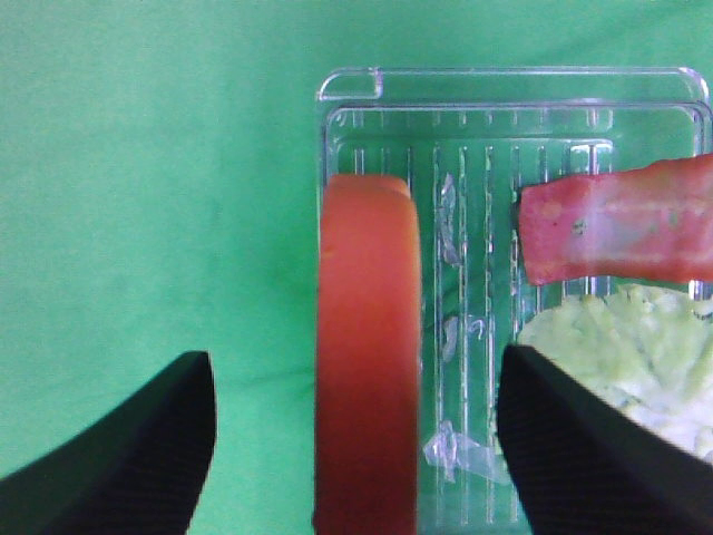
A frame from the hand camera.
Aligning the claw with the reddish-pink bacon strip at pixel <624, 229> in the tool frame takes 10.8 cm right and 0.0 cm up.
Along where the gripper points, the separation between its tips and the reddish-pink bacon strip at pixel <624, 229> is 10.2 cm.
